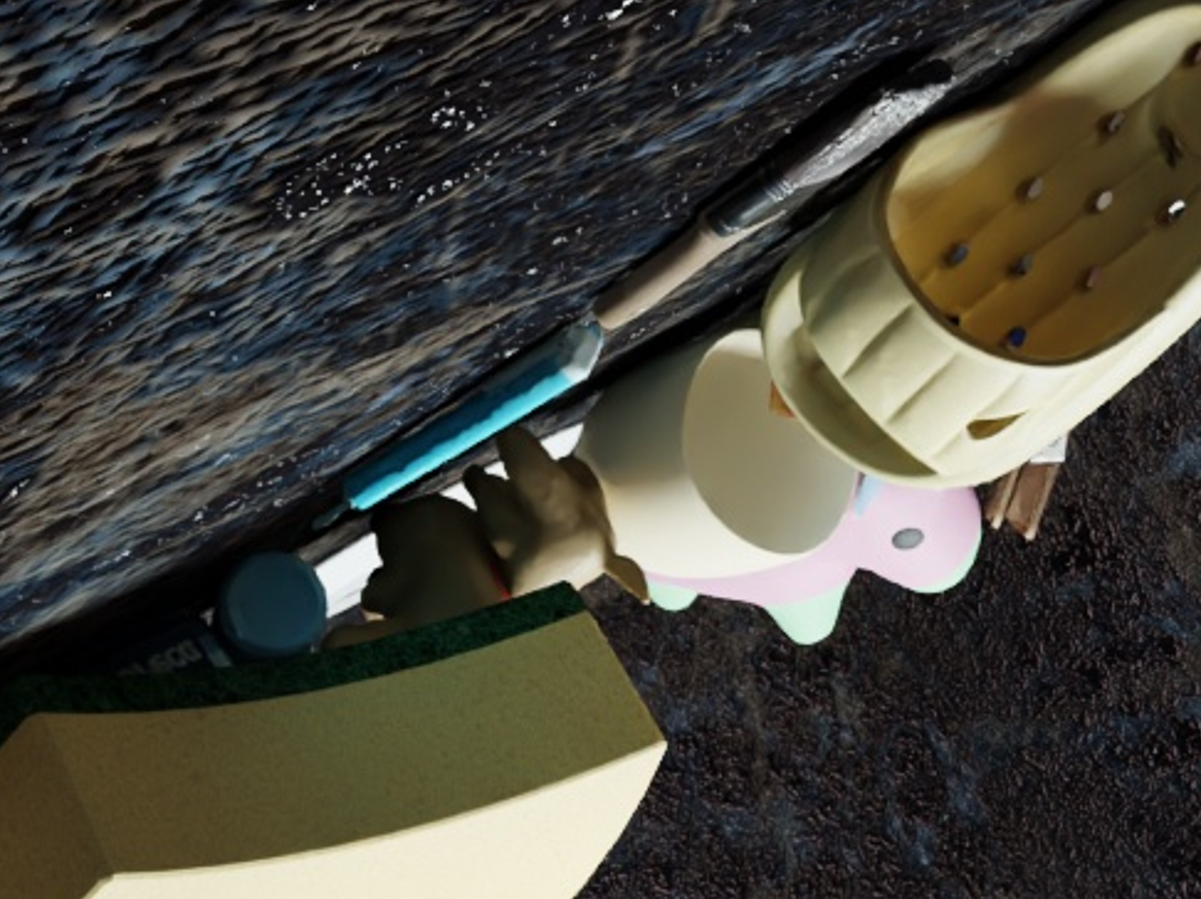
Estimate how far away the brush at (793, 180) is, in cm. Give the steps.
Edges: (592, 319), (948, 63)
Actual size across the line of sight ≈ 12.2 cm
Apparent size = √((948 − 592)² + (319 − 63)²) = 438 px
Focal length ≈ 2270 px
Depth = focal length × actual size ÷ apparent size = 2270 × 12.2 ÷ 438 = 63.2 cm
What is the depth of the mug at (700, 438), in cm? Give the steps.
Edges: (615, 550), (824, 445)
Actual size across the line of sight ≈ 9.9 cm
Apparent size = √((824 − 615)² + (550 − 445)²) = 234 px
Depth = focal length × actual size ÷ apparent size = 2270 × 9.9 ÷ 234 = 96.0 cm
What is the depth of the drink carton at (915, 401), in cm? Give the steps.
Edges: (772, 381), (1060, 398)
Actual size across the line of sight ≈ 11.1 cm
Apparent size = √((1060 − 772)² + (398 − 381)²) = 289 px
Depth = focal length × actual size ÷ apparent size = 2270 × 11.1 ÷ 289 = 87.2 cm
